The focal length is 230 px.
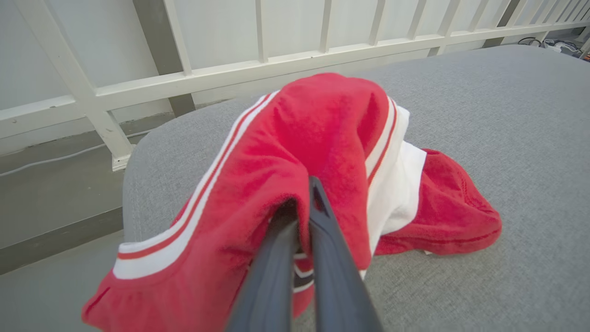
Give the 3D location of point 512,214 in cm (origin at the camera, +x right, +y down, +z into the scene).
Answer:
(18.5, 4.2, 18.3)

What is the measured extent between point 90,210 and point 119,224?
0.070 metres

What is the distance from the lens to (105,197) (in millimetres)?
465

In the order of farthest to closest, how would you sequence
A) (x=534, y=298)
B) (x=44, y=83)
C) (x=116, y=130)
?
(x=116, y=130) → (x=44, y=83) → (x=534, y=298)

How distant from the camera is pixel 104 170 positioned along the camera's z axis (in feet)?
1.552

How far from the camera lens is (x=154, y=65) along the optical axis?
18.40 inches

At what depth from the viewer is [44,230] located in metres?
0.442

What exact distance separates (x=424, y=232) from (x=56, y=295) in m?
0.588

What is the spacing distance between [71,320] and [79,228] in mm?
181

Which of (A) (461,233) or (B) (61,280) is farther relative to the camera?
(B) (61,280)

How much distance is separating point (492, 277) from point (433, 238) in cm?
4.5

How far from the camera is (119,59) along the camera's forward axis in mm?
441

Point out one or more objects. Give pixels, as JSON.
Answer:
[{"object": "white railing", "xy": [258, 74]}, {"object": "grey seat", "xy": [507, 115]}]

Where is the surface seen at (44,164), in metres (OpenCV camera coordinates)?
(-0.553, -0.001, 0.472)

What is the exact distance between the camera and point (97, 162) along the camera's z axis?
485 mm

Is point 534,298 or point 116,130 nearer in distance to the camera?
point 534,298

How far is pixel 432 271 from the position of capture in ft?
0.502

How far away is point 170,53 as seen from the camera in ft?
1.524
